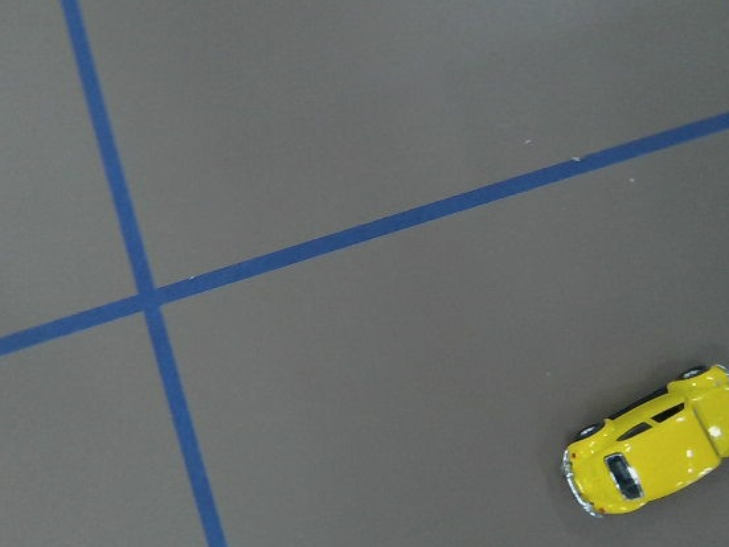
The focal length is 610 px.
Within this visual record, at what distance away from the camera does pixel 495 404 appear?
0.357 metres

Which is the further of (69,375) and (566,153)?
(566,153)

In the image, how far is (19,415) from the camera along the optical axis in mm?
345

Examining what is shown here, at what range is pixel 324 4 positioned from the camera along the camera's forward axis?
1.224 ft

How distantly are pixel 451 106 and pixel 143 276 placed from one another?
208 mm

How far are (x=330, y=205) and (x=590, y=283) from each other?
0.161 meters

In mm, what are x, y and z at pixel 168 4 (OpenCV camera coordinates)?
(-117, -161, 369)

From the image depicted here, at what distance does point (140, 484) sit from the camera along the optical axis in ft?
1.131

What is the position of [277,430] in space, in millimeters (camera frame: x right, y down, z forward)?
(-50, 90, 351)

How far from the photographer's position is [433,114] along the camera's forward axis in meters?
0.370

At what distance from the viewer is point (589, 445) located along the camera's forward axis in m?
0.334

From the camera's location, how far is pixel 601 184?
0.371 m

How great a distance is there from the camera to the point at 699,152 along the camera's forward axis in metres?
0.375

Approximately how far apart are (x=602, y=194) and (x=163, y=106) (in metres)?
0.267

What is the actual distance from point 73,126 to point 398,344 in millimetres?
230

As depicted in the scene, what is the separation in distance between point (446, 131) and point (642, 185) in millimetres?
122

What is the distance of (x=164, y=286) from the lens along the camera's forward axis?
1.165ft

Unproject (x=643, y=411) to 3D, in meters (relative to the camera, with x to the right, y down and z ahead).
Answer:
(0.154, 0.077, 0.340)

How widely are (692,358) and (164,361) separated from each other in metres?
0.309

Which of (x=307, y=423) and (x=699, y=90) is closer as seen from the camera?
(x=307, y=423)
